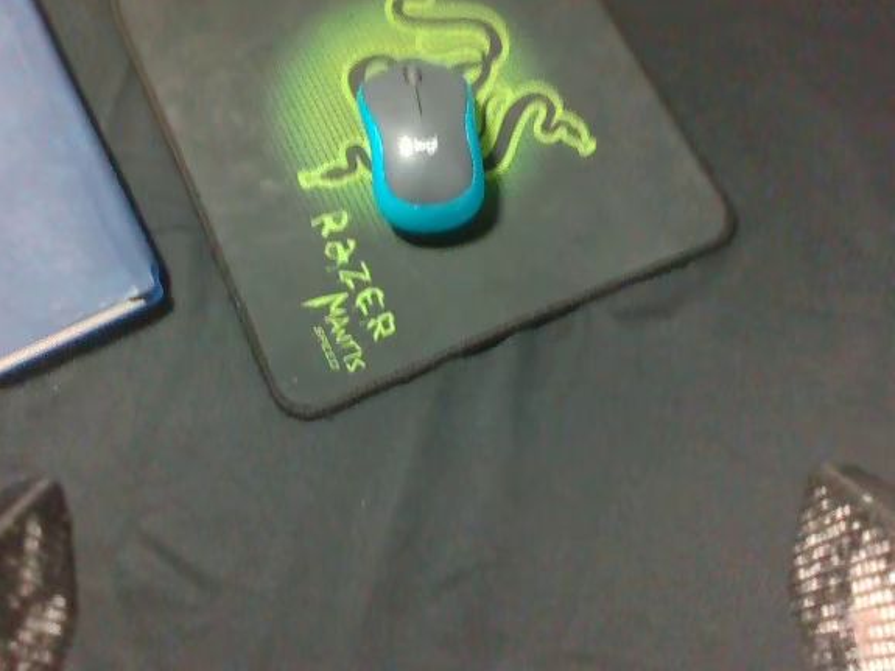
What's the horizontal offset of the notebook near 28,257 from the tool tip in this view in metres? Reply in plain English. Relative to the jaws, the side-to-side position of the notebook near 28,257 is 0.169 meters left.
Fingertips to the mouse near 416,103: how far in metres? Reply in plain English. Measured at the fingertips, my distance to the mouse near 416,103 is 0.364 meters.
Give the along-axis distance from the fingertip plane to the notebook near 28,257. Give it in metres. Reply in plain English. The notebook near 28,257 lies ahead of the gripper tips, along the gripper axis, by 0.333 meters.
